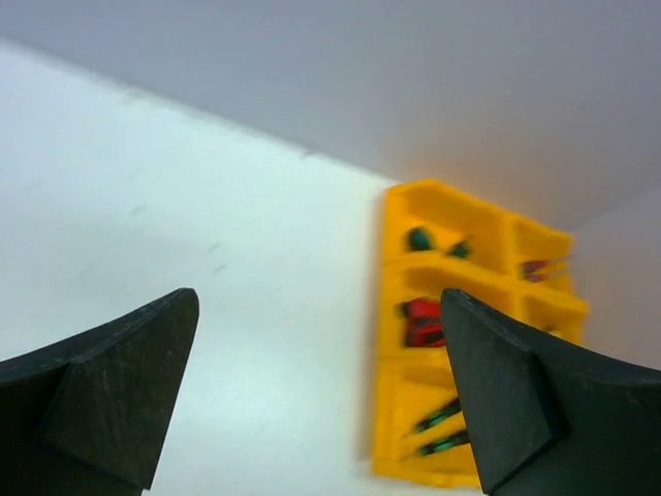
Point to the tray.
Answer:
(398, 311)

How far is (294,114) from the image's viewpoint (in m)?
0.525

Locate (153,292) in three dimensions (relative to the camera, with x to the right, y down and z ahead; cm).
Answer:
(-17.8, 3.9, 39.7)

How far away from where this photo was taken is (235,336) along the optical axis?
0.417m

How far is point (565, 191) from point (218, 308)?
510 millimetres

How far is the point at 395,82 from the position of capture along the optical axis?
461 mm

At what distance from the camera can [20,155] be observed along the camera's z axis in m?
0.390

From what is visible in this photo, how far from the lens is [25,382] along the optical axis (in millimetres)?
69

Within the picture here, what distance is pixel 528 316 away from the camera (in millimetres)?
563

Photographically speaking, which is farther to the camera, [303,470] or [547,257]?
[547,257]

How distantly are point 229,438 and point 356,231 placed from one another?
28.4cm

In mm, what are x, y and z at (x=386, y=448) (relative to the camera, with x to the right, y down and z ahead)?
(56, 203, 417)

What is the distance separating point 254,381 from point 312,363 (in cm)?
6.6

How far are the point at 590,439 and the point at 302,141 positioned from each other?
1.712 feet

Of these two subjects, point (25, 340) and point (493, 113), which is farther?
point (493, 113)

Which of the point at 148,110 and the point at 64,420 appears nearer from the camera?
the point at 64,420

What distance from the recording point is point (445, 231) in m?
0.600

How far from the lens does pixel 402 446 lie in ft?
1.400
